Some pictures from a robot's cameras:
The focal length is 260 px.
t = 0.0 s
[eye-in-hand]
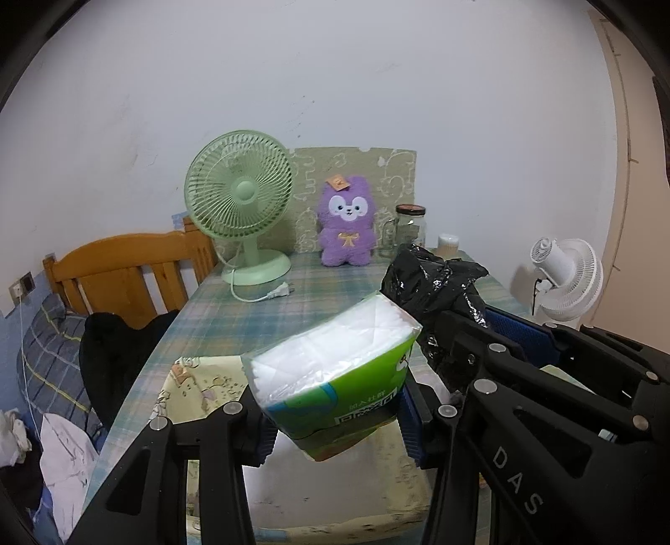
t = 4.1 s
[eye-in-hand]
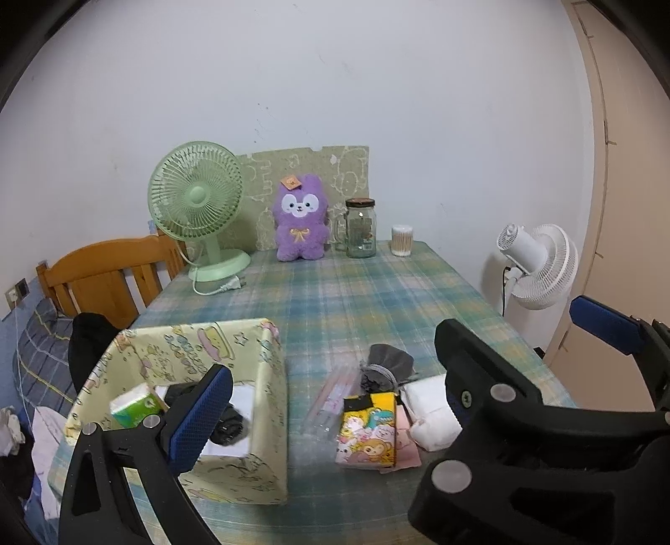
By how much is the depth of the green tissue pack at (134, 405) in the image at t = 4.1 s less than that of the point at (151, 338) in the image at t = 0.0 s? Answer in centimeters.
51.4 cm

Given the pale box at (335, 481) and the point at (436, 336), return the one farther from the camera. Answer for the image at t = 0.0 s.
the pale box at (335, 481)

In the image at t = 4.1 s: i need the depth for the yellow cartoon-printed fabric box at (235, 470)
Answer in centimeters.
12.0 cm

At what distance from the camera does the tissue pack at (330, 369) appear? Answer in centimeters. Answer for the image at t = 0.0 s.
6.7 cm

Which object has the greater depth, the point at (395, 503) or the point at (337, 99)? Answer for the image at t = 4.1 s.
the point at (337, 99)

